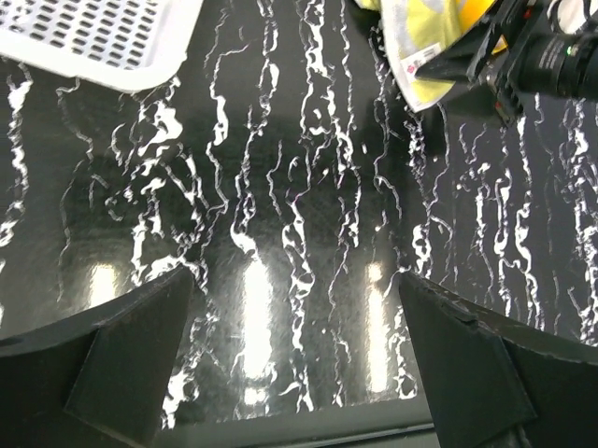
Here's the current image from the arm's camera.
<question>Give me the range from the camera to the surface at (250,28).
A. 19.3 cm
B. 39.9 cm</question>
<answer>B</answer>
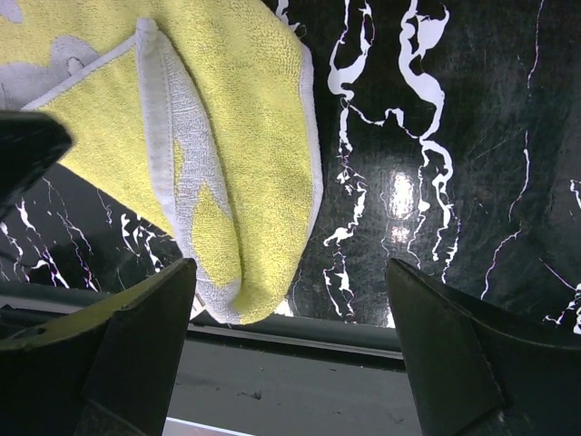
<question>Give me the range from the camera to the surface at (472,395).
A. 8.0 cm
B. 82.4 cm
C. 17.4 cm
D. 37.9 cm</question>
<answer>A</answer>
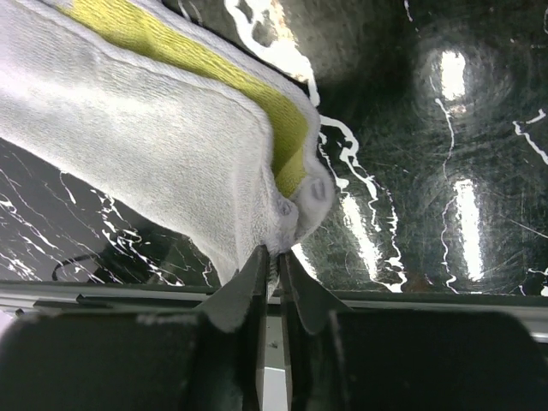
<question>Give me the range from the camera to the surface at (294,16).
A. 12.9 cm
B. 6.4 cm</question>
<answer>A</answer>
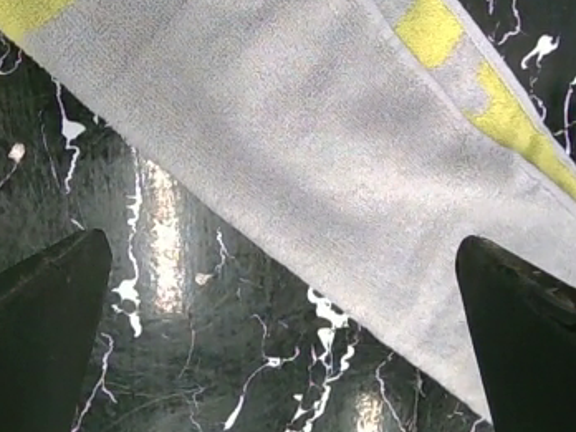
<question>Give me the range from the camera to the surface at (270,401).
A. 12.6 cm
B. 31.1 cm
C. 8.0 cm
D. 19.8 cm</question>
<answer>B</answer>
